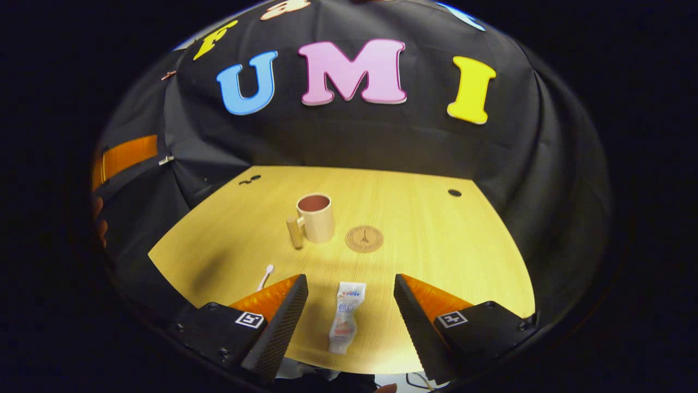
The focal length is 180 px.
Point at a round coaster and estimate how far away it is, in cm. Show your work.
Location: (364, 238)
Edges: (345, 239), (383, 239)
Size in the image = 383 − 345 = 38 px
Actual size ≈ 8.7 cm
Depth = focal length × actual size / size in the image = 180 × 8.7 / 38 = 41.2 cm
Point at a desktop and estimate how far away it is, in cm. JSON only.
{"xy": [447, 257], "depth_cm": 32.1}
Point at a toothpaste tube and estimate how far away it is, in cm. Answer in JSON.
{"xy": [344, 317], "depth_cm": 22.2}
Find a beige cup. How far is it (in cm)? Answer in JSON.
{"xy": [314, 218], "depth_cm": 34.2}
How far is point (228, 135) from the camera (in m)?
0.644
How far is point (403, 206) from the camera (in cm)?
49.2
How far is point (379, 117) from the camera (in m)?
0.533
